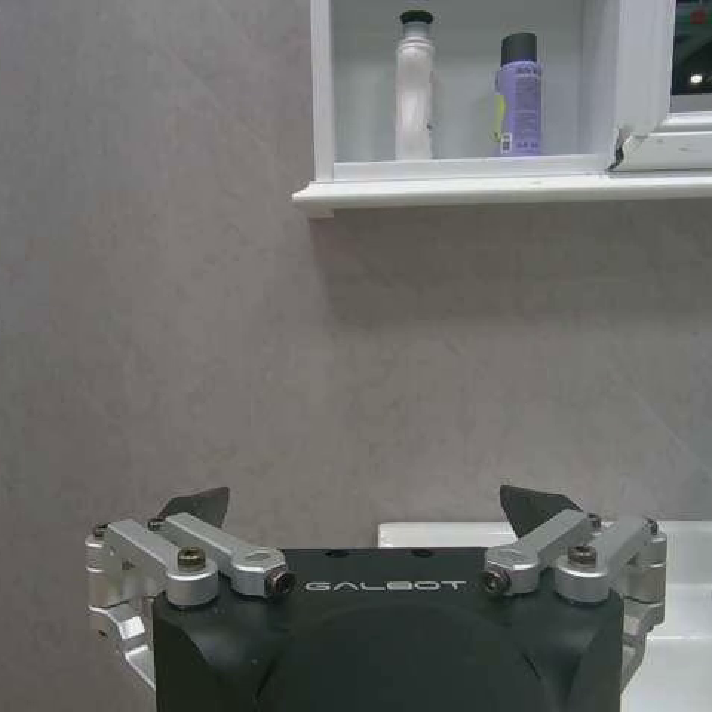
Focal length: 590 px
the purple bottle at (519, 74) - width: 0.041 m
the purple bottle at (519, 74) maximum length: 0.118 m
Euclidean the white bottle at (414, 52)–the purple bottle at (519, 74): 0.104 m
